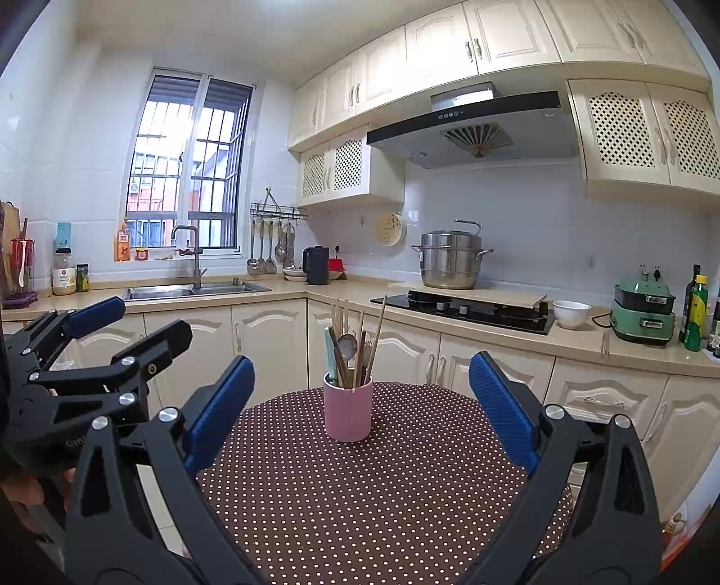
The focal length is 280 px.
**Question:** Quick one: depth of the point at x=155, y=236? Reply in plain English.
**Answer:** Its depth is about 4.5 feet.

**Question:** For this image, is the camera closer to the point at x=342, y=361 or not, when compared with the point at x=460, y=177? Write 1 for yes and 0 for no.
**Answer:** 1

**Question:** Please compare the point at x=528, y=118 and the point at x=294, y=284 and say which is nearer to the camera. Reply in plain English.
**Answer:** The point at x=528, y=118, I think.

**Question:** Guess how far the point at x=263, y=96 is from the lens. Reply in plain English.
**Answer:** Estimated at 5.4 feet.

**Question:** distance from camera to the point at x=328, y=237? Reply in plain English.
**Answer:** It's about 7.1 feet away.

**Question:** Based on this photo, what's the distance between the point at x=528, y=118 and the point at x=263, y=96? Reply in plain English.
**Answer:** Roughly 5.8 feet.

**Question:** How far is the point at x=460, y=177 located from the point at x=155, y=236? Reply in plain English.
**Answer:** approx 6.1 feet

